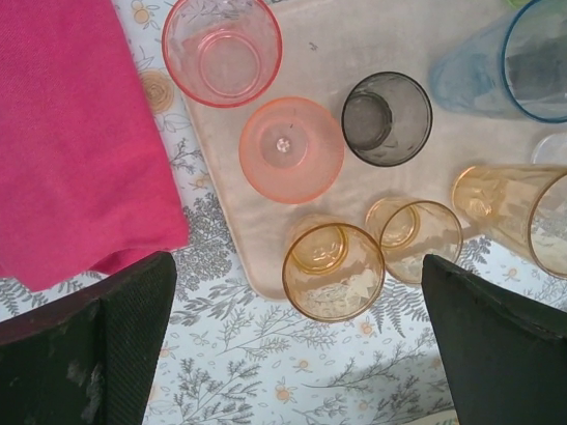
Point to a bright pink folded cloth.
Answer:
(49,115)

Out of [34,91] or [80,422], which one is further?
[34,91]

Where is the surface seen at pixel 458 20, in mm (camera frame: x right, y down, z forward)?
(167, -183, 379)

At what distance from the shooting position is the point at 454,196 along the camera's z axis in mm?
408

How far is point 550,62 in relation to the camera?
0.26 metres

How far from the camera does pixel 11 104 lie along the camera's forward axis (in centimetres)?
31.8

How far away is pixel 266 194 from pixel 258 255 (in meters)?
0.12

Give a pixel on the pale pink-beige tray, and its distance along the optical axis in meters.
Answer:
(380, 32), 0.376 meters

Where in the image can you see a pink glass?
[223,44]

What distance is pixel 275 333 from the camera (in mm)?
432

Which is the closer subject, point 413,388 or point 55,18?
point 55,18

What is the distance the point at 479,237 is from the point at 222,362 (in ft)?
1.00

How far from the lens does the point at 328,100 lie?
0.39 m

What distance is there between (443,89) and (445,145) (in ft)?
0.22

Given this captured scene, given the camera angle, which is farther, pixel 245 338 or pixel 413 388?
pixel 413 388

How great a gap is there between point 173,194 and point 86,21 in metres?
0.16

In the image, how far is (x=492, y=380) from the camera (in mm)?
93

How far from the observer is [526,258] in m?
0.29

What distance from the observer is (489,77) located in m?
0.27

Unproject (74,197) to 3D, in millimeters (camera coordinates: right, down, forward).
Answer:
(-172, -12, 337)
